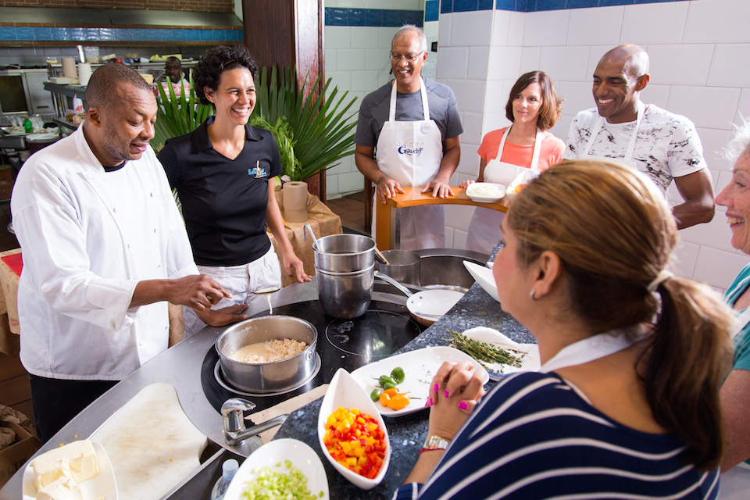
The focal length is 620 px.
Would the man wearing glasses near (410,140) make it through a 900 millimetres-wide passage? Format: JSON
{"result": true}

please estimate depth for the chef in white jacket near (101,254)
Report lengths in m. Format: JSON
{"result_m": 1.653}

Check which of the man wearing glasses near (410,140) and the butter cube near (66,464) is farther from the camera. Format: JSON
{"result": "man wearing glasses"}

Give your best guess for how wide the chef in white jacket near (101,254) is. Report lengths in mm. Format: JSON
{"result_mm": 572}

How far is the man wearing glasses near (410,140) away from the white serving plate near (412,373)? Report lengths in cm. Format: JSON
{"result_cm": 173.3}

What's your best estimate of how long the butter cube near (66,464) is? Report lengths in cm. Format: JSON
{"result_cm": 12.3}

